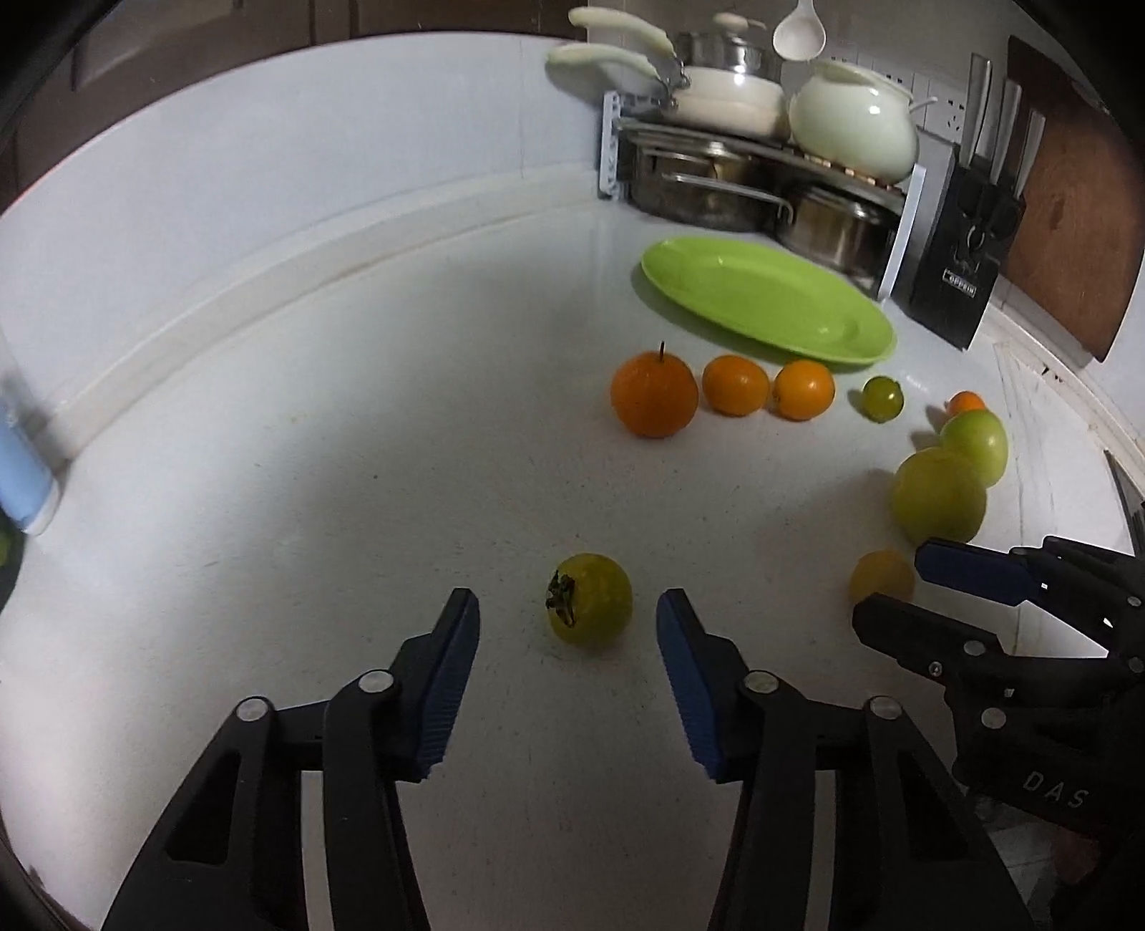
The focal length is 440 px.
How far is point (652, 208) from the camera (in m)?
0.467
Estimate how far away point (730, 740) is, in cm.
6.3
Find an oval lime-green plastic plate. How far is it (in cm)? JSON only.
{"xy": [769, 296], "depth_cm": 31.7}
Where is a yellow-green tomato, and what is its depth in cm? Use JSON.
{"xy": [590, 589], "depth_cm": 12.6}
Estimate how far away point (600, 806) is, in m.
0.105
